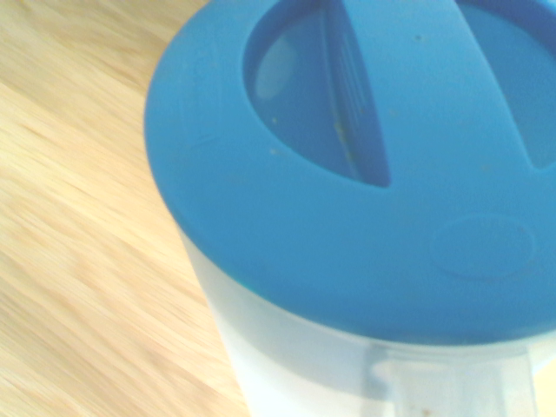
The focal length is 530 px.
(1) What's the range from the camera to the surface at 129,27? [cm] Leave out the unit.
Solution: 43.4
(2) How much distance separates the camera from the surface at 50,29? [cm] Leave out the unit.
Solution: 42.7
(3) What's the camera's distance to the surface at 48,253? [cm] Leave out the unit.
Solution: 37.2
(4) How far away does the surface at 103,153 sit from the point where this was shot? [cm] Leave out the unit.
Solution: 39.8
